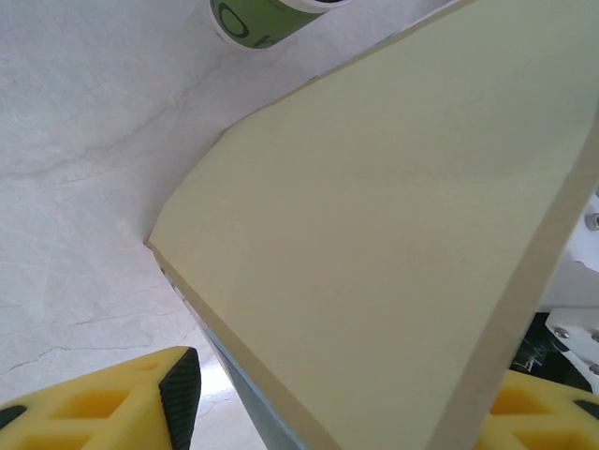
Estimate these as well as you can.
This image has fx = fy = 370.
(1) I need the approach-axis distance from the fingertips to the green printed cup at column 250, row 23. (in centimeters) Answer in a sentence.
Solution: The green printed cup at column 250, row 23 lies ahead of the gripper tips, along the gripper axis, by 21.8cm.
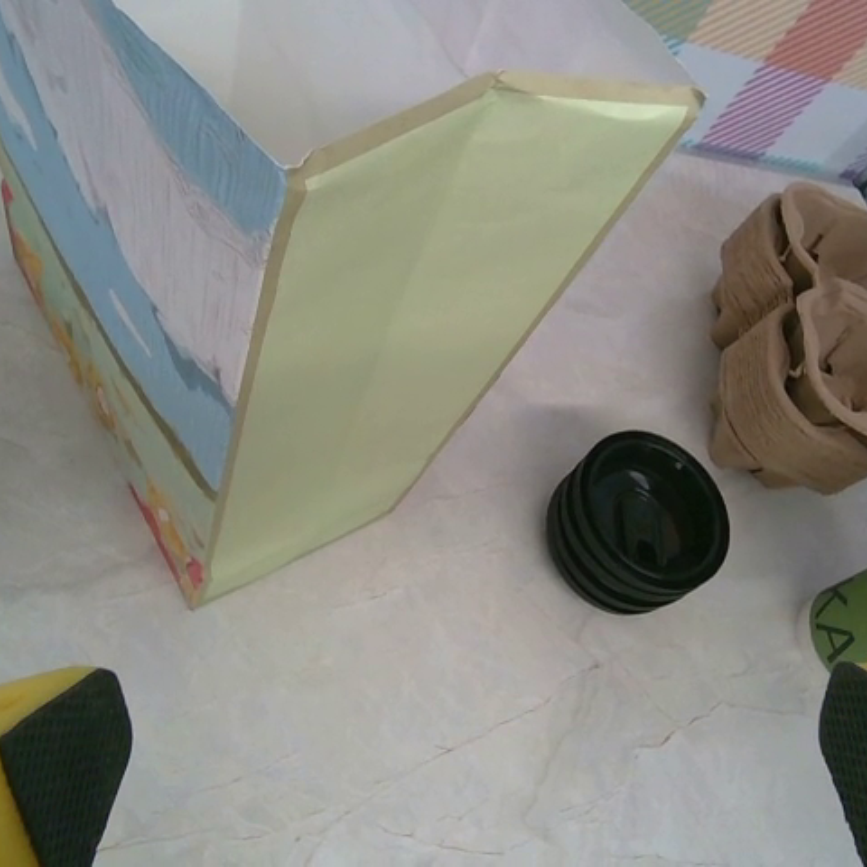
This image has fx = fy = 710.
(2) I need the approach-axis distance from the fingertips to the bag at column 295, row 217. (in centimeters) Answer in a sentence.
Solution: The bag at column 295, row 217 lies ahead of the gripper tips, along the gripper axis, by 4.8cm.
